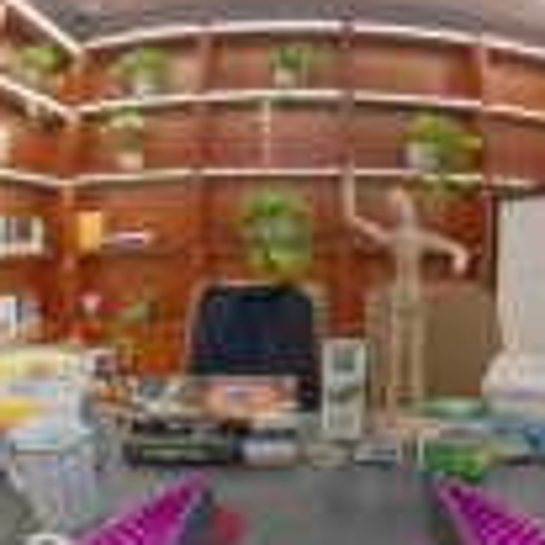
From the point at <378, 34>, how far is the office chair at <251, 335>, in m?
about 2.06 m
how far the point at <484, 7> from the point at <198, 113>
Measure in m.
about 1.74 m
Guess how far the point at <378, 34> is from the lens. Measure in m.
about 2.37 m
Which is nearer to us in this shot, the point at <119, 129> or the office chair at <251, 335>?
the office chair at <251, 335>
